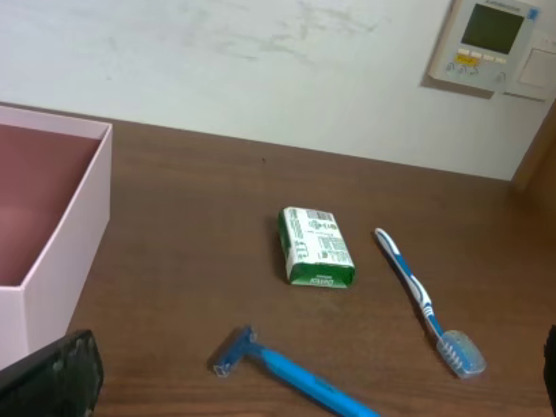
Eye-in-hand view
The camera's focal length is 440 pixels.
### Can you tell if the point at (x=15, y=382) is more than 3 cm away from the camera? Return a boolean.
true

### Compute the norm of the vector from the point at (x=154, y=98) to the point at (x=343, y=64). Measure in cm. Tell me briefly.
Best guess: 25.7 cm.

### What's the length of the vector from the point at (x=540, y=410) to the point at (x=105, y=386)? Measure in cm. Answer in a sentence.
I'd say 30.9 cm.

